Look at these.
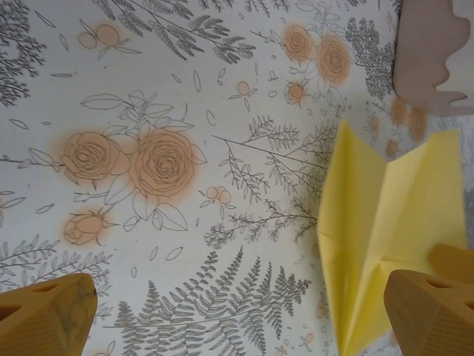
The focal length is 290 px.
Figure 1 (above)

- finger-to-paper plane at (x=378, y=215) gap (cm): 13.5
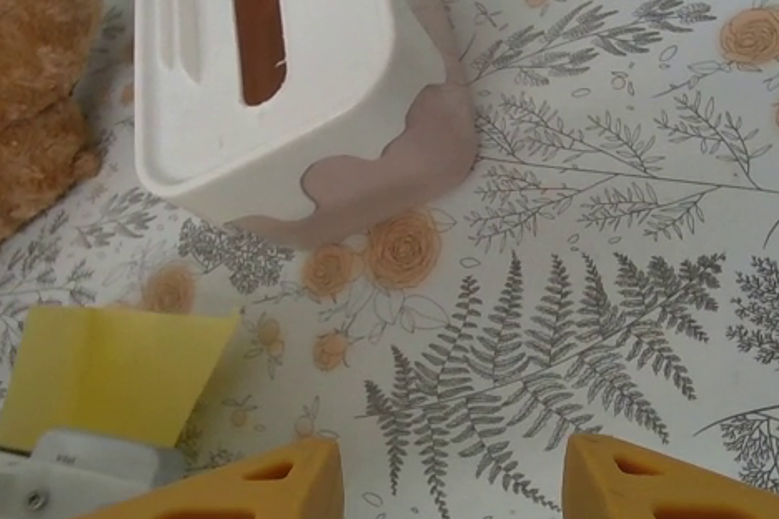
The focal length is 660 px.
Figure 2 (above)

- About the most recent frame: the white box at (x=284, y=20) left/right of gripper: left
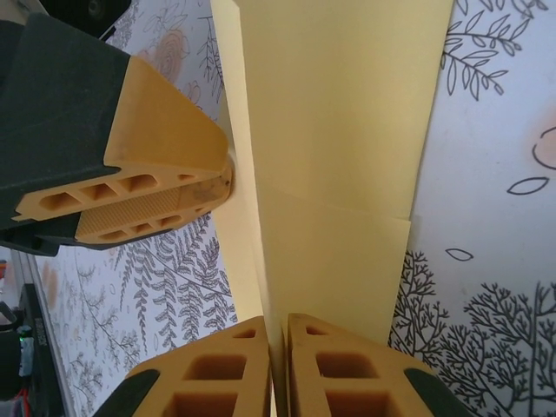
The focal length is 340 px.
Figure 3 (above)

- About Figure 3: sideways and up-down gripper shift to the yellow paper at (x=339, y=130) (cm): right 1.7 / up 4.8
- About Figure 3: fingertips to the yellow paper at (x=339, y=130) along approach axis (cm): 2.9
